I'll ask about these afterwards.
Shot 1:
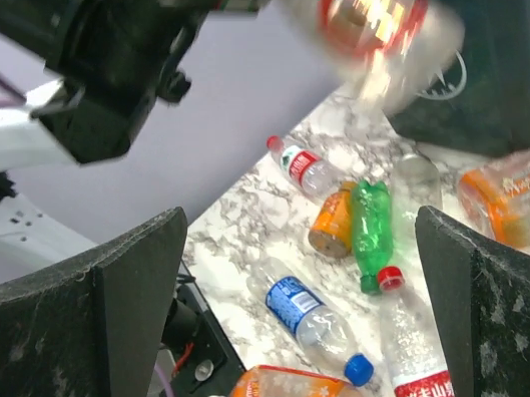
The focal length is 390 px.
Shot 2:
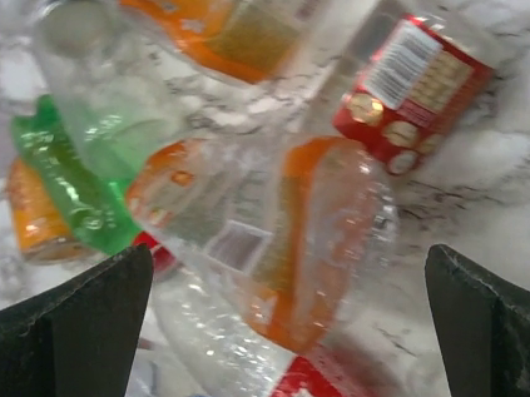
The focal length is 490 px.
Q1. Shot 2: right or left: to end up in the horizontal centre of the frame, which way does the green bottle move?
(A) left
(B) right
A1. (B) right

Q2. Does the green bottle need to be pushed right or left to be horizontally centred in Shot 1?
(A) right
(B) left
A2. (B) left

